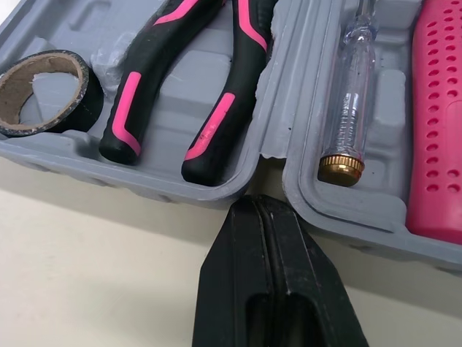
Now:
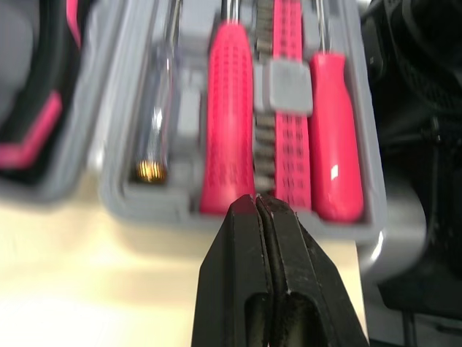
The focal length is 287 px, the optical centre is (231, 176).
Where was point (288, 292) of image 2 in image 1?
on the gripper
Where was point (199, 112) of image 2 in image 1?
[404, 98]
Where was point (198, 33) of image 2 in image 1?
[399, 2]
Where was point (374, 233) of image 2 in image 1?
out of view
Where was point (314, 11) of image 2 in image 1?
out of view
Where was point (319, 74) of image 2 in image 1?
out of view
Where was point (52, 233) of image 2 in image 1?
hidden
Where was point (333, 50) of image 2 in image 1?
out of view
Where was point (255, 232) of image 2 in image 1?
on the gripper
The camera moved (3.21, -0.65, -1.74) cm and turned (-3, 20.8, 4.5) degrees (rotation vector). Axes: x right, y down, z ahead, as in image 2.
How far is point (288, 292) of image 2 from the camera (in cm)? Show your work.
Match in image 1: it moves with the camera, so can't triangulate
Depth ≈ 5.4 cm
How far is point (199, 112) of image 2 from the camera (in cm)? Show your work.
Match in image 1: (404, 98)
Lens distortion: small
Corrected for the turn = (404, 98) rotated by (3, -20.8, -4.5) degrees = (279, 85)
Disparity in x = 279 - 199 = 80 px
Pixels from centre = 279 - 231 = 48 px
Depth = (focal length · move right - pixels from centre · move ahead) / disparity = (287 · 3.21 - 48 · (-1.74)) / 80 = (921.27 - (-83.52)) / 80 = 1004.79 / 80 = 12.6 cm
